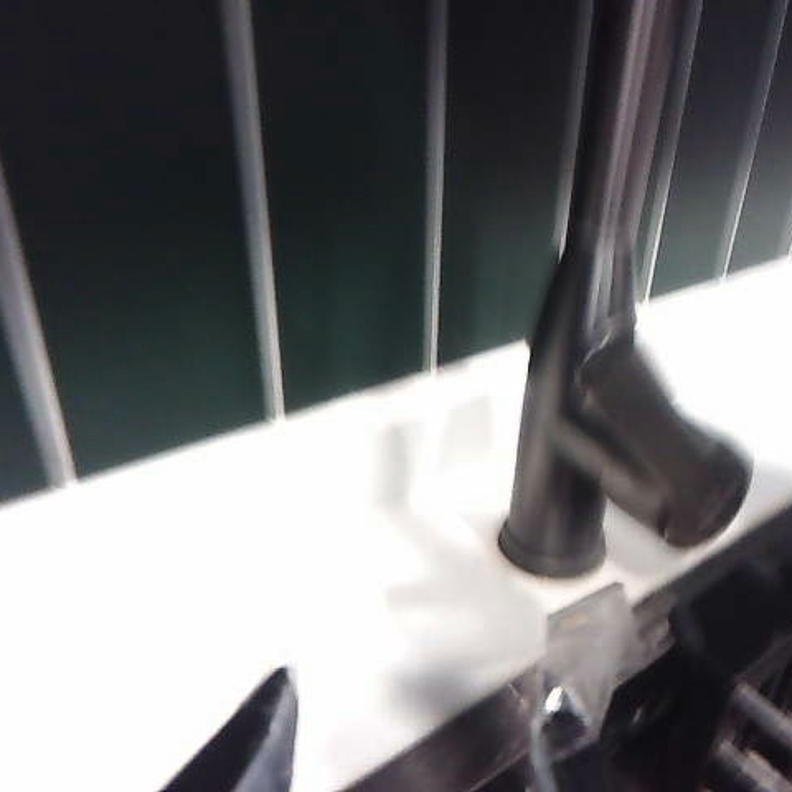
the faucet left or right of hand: Right
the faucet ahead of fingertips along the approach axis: 6 inches
